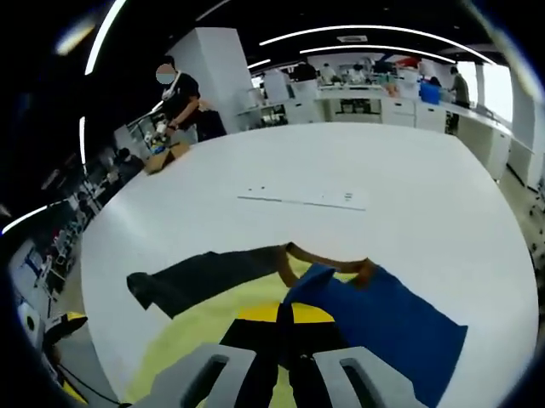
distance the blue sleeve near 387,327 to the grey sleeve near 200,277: 285mm
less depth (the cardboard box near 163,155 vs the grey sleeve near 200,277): The grey sleeve
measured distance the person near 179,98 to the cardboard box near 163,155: 527mm
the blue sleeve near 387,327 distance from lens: 149mm
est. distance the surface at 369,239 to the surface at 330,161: 276mm
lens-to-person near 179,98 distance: 991mm
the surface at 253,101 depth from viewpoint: 2041mm
